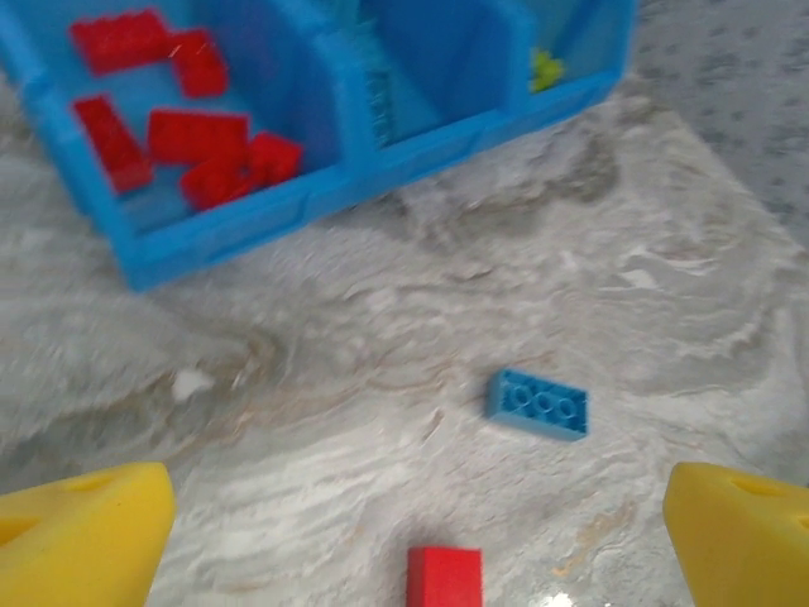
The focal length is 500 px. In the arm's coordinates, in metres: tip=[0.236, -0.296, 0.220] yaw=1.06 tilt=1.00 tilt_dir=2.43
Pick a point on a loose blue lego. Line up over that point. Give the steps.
Loose blue lego: at (537, 404)
Spot straight below the gripper: (305, 552)
Error right in the image ≈ 0.136 m
Error up in the image ≈ 0.089 m
Image right, in the arm's axes = (cos(yaw), sin(yaw)) = (cos(1.06), sin(1.06)) = (0.489, 0.872)
Image up, in the arm's axes = (-sin(yaw), cos(yaw)) = (-0.872, 0.489)
Move = error right × image right + error up × image up = 0.136 × (0.489, 0.872) + 0.089 × (-0.872, 0.489) = (-0.011, 0.162) m
Goal = tip + move = (0.236, -0.296) + (-0.011, 0.162) = (0.225, -0.134) m
Distance to move = √((-0.011)² + 0.162²) = 0.162 m
Lined up before the move (within 0.02 m)? 0.162 ≥ 0.02, so no
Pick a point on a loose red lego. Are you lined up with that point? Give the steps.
Loose red lego: at (444, 576)
Spot straight below the gripper: (305, 552)
Error right in the image ≈ 0.067 m
Error up in the image ≈ -0.011 m
Image right, in the arm's axes = (cos(yaw), sin(yaw)) = (cos(1.06), sin(1.06)) = (0.489, 0.872)
Image up, in the arm's axes = (-sin(yaw), cos(yaw)) = (-0.872, 0.489)
Move = error right × image right + error up × image up = 0.067 × (0.489, 0.872) + (-0.011) × (-0.872, 0.489) = (0.042, 0.053) m
Goal = tip + move = (0.236, -0.296) + (0.042, 0.053) = (0.278, -0.243) m
Distance to move = √(0.042² + 0.053²) = 0.068 m
Lined up (within 0.02 m)? 0.068 ≥ 0.02, so no
